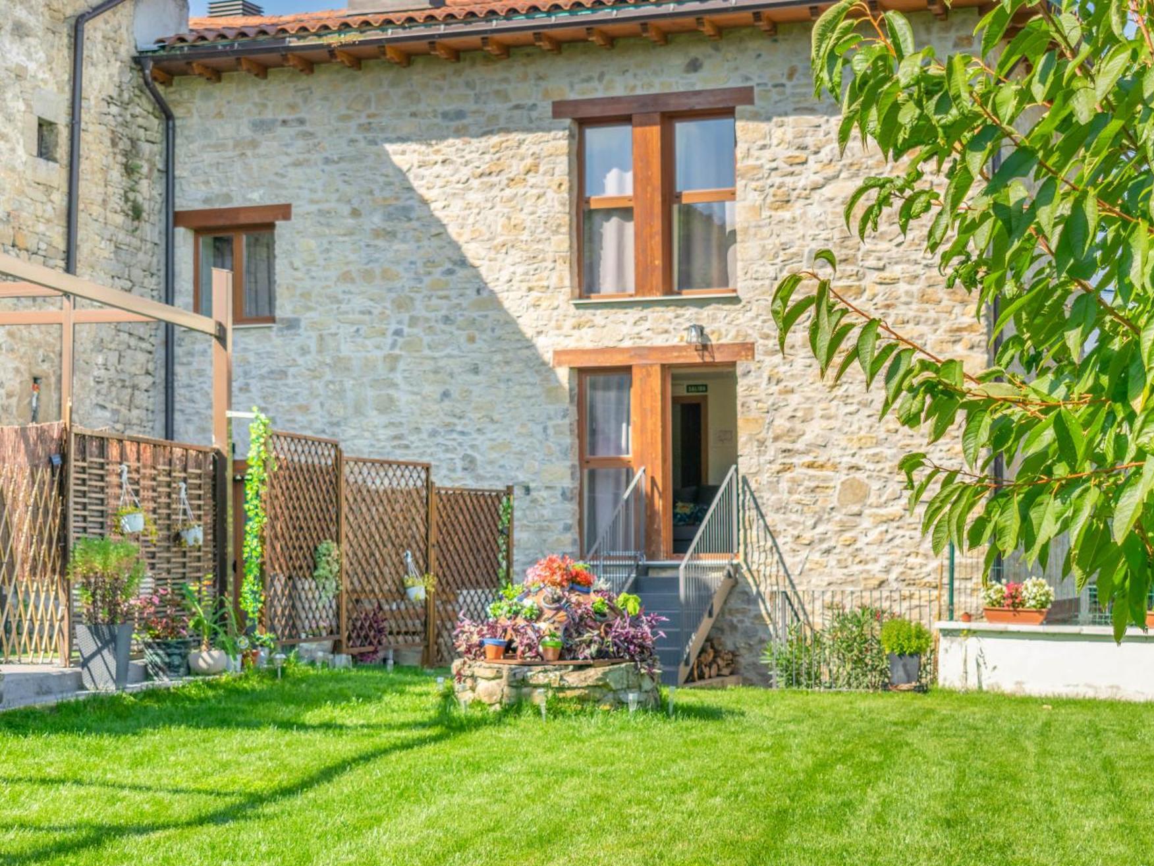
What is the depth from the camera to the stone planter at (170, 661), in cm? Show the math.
Opposite edges: (143, 650), (191, 650)
True size parallel to the image plane ≈ 32.0 cm
Size in the image = 191 - 143 = 48 px
Focal length ≈ 1470 px
Depth = focal length · true size / size in the image = 1470 · 32.0 / 48 = 980.0 cm
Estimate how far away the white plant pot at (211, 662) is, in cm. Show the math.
Opposite edges: (188, 663), (229, 661)
True size parallel to the image plane ≈ 27.9 cm
Size in the image = √((229 - 188)² + (663 - 661)²) = 41 px
Depth = focal length · true size / size in the image = 1470 · 27.9 / 41 = 1000.3 cm
